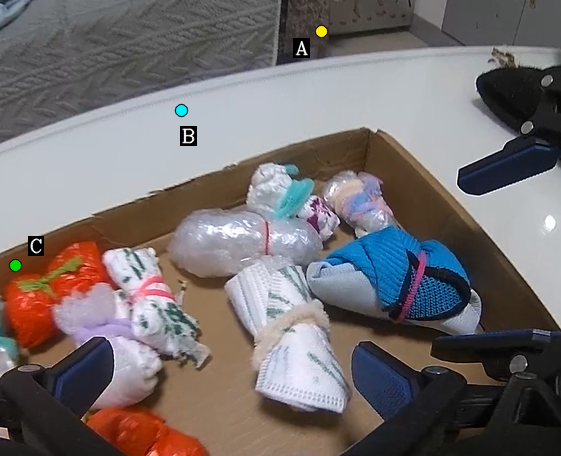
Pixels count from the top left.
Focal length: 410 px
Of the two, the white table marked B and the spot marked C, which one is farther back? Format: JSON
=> {"result": "white table marked B"}
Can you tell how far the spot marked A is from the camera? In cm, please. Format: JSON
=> {"result_cm": 116.4}
